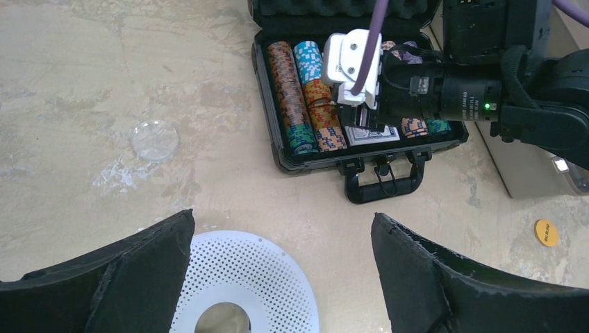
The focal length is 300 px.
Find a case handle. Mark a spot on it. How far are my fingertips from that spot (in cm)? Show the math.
Where the fingertips would meet: pixel (283, 218), depth ~ 14.8 cm
Case handle: pixel (367, 193), depth ~ 43.2 cm
Forward = object depth - fingertip depth = 43.2 - 14.8 = 28.4 cm
Right of the fingertips ~ 10.6 cm
Down from the fingertips ~ 1.2 cm
Straight-line distance = sqrt(forward**2 + right**2 + down**2) = sqrt(28.4**2 + 10.6**2 + 1.2**2) = 30.3 cm
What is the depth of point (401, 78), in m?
0.290
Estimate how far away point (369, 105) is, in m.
0.281
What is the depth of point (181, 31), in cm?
45.4
